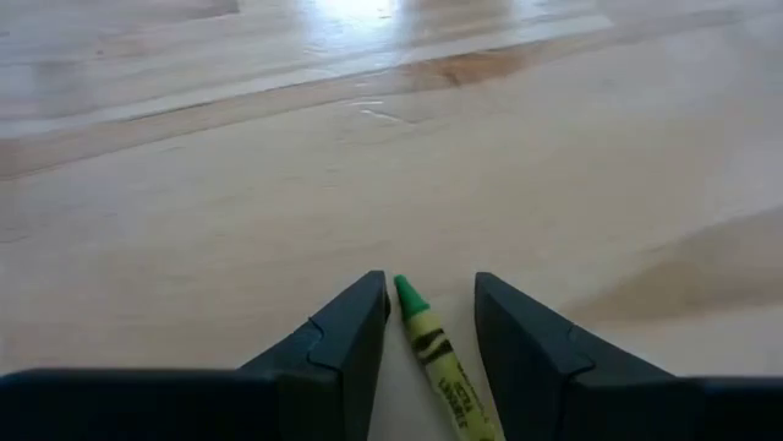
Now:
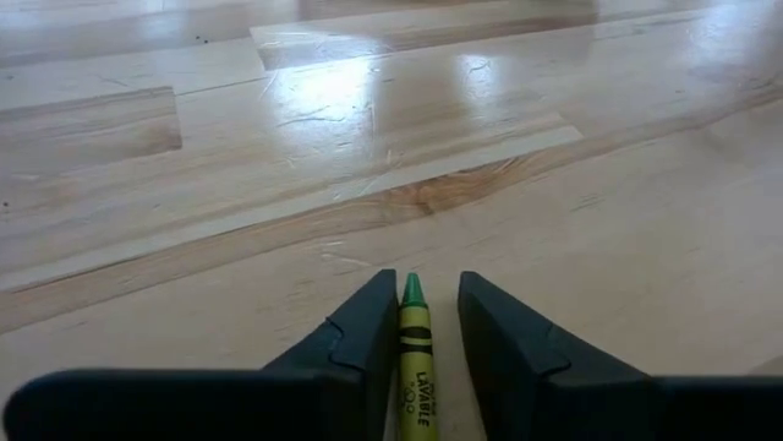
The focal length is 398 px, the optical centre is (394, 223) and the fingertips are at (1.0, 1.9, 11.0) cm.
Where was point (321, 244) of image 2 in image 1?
[361, 102]
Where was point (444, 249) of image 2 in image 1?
[472, 115]
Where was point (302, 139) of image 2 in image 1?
[347, 10]
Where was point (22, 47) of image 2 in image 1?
out of view
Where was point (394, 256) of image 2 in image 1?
[425, 116]
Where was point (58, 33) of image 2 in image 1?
out of view
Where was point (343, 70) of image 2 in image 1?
out of view
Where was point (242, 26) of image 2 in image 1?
out of view
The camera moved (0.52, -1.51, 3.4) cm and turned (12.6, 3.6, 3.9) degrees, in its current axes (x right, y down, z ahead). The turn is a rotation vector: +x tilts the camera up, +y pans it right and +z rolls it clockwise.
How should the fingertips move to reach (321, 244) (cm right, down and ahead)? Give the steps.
Match in image 1: (361, 102)
Lens distortion: small
Corrected for the turn = (361, 102) rotated by (-12.6, -3.6, -3.9) degrees = (332, 196)
Disparity in y = 196 - 244 = -48 px
Pixels from centre = 196 - 223 = -27 px
Depth = (focal length × move down - pixels from centre × move ahead) / disparity = (398 × (-1.51) - (-27) × 3.4) / (-48) = (-600.98 - (-91.8)) / (-48) = -509.18 / (-48) = 10.6 cm
Right of the camera = (x - centre x) × depth / focal length = (321 - 394) × 10.6 / 398 = -1.9 cm
Down from the camera = (y - centre y) × depth / focal length = (244 - 223) × 10.6 / 398 = 0.6 cm
From the fingertips = (right, down, depth) - fingertips = (-1.9, 0.6, 10.6) - (1.0, 1.9, 11.0) = (-2.9, -1.3, -0.4) cm
Would the fingertips close on that exact spot? maybe
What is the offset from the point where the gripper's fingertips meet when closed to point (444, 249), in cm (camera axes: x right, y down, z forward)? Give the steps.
Match in image 1: (472, 115)
Lens distortion: small
Corrected for the turn = (472, 115) rotated by (-12.6, -3.6, -3.9) degrees = (440, 202)
Disparity in y = 202 - 249 = -47 px
Pixels from centre = 202 - 223 = -21 px
Depth = (focal length × move down - pixels from centre × move ahead) / disparity = (398 × (-1.51) - (-21) × 3.4) / (-47) = (-600.98 - (-71.4)) / (-47) = -529.58 / (-47) = 11.3 cm
Right of the camera = (x - centre x) × depth / focal length = (444 - 394) × 11.3 / 398 = 1.4 cm
Down from the camera = (y - centre y) × depth / focal length = (249 - 223) × 11.3 / 398 = 0.7 cm
From the fingertips = (right, down, depth) - fingertips = (1.4, 0.7, 11.3) - (1.0, 1.9, 11.0) = (0.4, -1.2, 0.3) cm
Would the fingertips close on that exact spot? maybe
